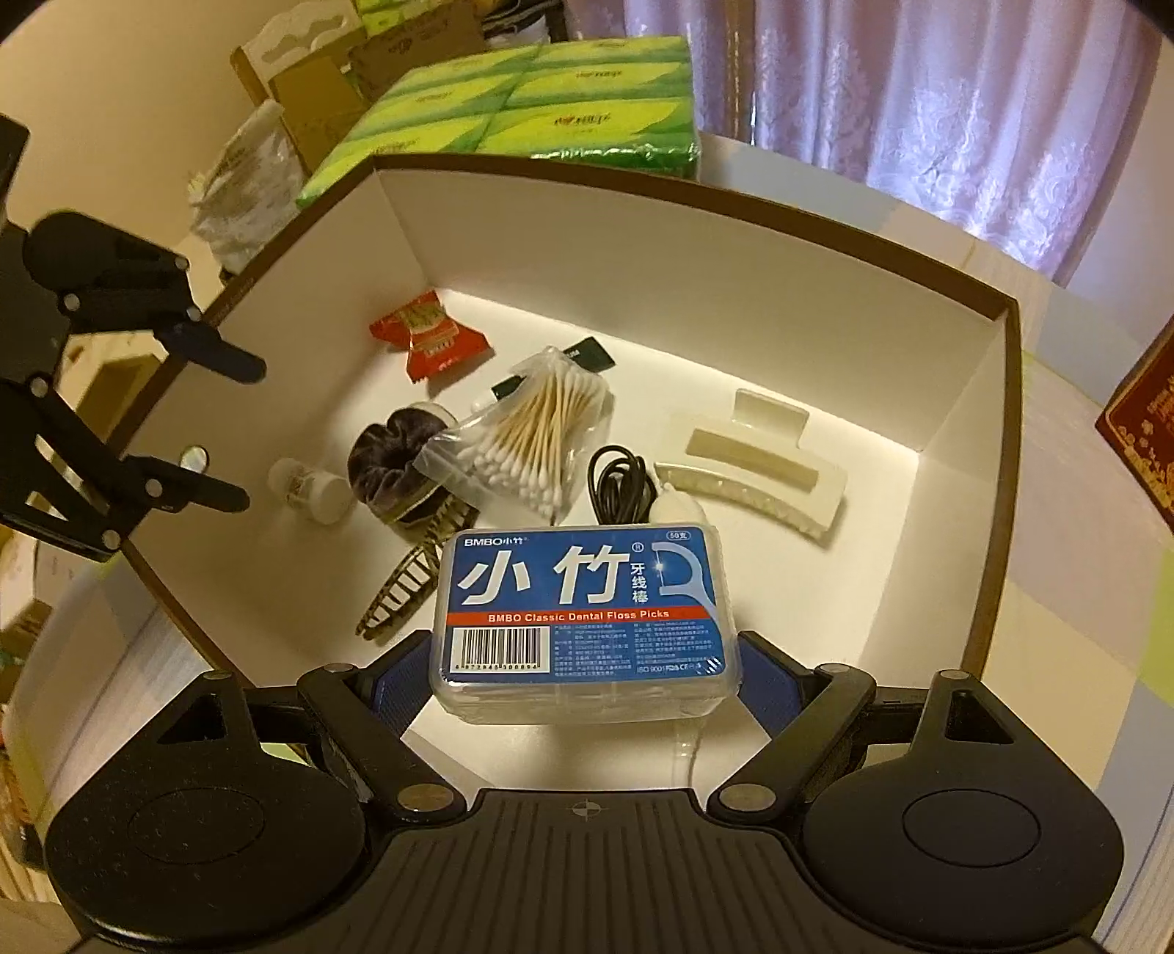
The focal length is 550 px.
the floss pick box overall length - 7.3 centimetres
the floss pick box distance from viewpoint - 13.0 centimetres
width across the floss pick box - 5.1 centimetres
